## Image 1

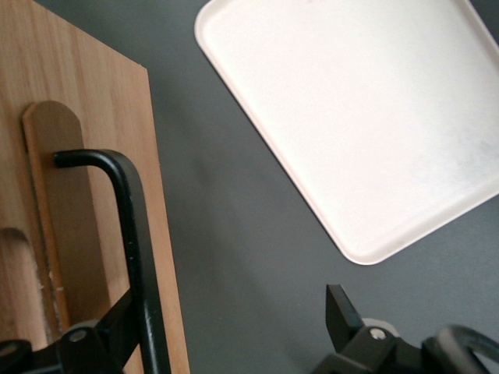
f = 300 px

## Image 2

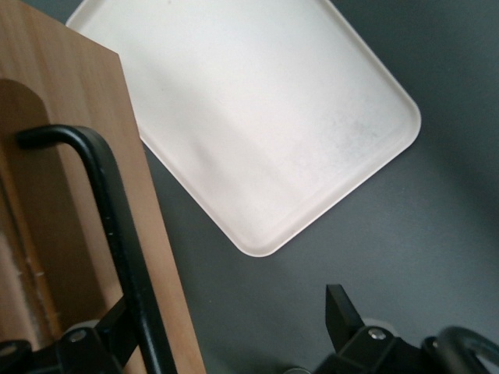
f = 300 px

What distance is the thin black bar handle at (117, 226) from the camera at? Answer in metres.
0.113 m.
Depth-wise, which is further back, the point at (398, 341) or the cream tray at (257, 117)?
The cream tray at (257, 117).
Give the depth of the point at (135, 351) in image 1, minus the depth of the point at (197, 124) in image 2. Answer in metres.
-0.233 m.
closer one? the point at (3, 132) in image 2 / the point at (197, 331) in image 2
The point at (3, 132) in image 2.
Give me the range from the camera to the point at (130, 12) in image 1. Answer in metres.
0.385 m.
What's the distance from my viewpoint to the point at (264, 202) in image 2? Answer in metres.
0.388 m.
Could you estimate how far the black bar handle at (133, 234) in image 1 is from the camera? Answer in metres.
0.122 m.
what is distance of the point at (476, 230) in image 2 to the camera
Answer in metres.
0.362 m.
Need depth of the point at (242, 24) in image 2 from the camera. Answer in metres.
0.353 m.
